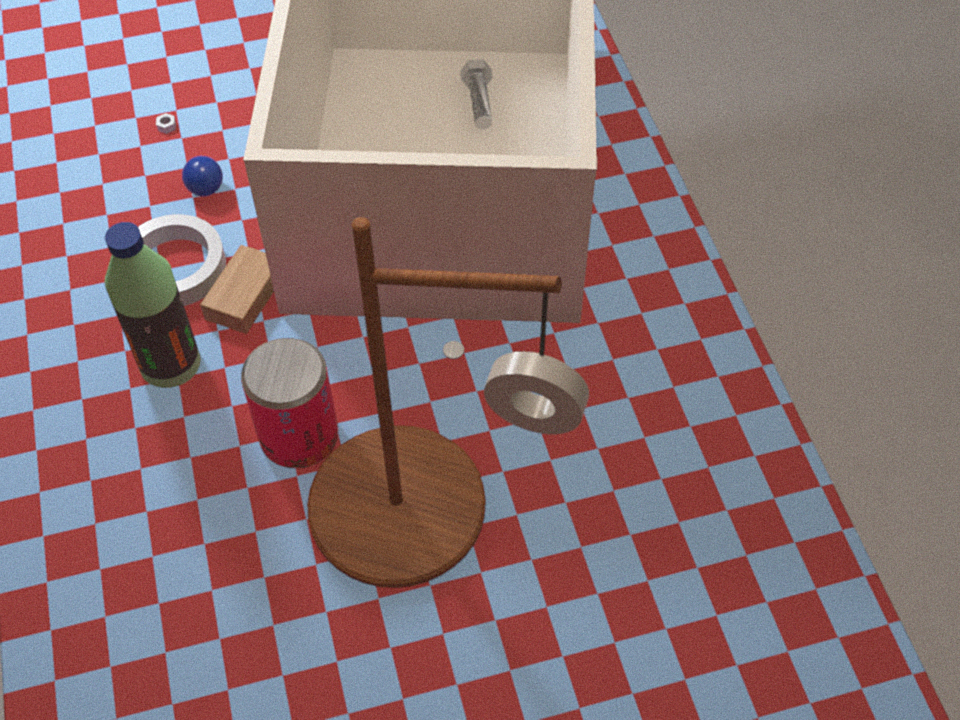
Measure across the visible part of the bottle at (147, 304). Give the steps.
Actual span ≈ 5.8 cm
Endpoints: (116, 315), (179, 293)
Span in pixels = √((179 − 116)² + (315 − 293)²) = 67 px
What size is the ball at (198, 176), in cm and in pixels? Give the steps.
Actual span ≈ 4.1 cm
Endpoints: (182, 176), (222, 176)
Span in pixels = 222 − 182 = 40 px
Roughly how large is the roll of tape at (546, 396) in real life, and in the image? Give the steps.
Actual span ≈ 6.9 cm
Endpoints: (488, 377), (584, 409)
Span in pixels = √((584 − 488)² + (409 − 377)²) = 101 px
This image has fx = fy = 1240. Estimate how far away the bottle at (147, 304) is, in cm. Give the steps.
Depth = focal length × actual span / span in pixels = 1240 × 5.8 / 67 = 107.3 cm
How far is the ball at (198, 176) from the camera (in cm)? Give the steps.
Depth = focal length × actual span / span in pixels = 1240 × 4.1 / 40 = 127.1 cm
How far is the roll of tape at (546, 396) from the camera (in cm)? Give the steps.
Depth = focal length × actual span / span in pixels = 1240 × 6.9 / 101 = 84.7 cm
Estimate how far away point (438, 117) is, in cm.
138.5
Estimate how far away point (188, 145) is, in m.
1.367
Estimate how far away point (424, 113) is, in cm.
138.9
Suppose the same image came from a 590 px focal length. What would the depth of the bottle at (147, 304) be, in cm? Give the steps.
Depth = focal length × actual span / span in pixels = 590 × 5.8 / 67 = 51.1 cm
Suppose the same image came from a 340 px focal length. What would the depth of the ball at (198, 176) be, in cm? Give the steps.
Depth = focal length × actual span / span in pixels = 340 × 4.1 / 40 = 34.8 cm
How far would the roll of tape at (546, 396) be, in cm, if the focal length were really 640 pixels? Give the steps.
Depth = focal length × actual span / span in pixels = 640 × 6.9 / 101 = 43.7 cm
